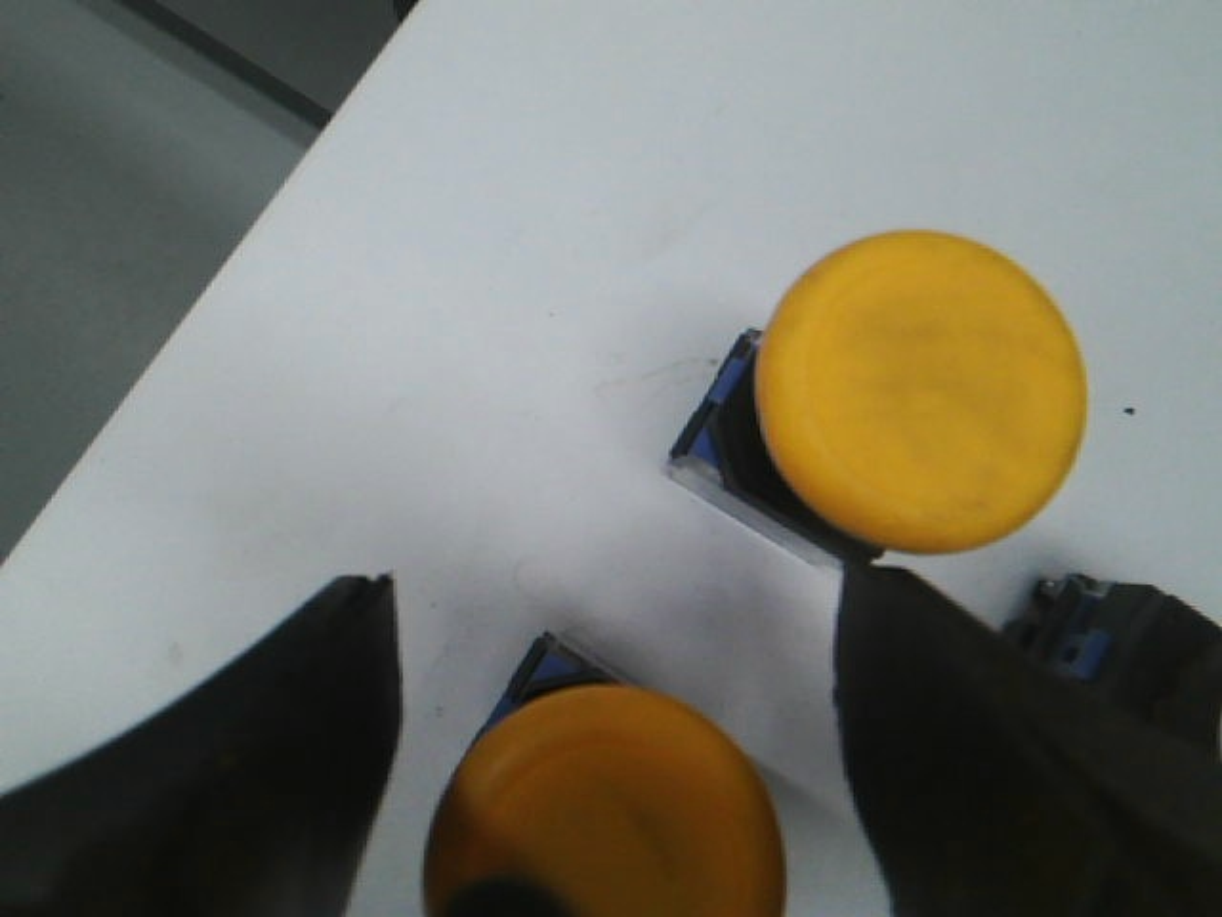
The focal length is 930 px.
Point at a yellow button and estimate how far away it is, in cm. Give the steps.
Location: (923, 377)
Edge pixels: (757, 391), (1085, 391)
Span in pixels = 1085 - 757 = 328 px
Physical span ≈ 3.8 cm
Depth = focal length · physical span / span in pixels = 930 · 3.8 / 328 = 10.8 cm
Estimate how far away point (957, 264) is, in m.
0.11
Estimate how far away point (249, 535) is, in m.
0.18
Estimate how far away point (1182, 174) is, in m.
0.20
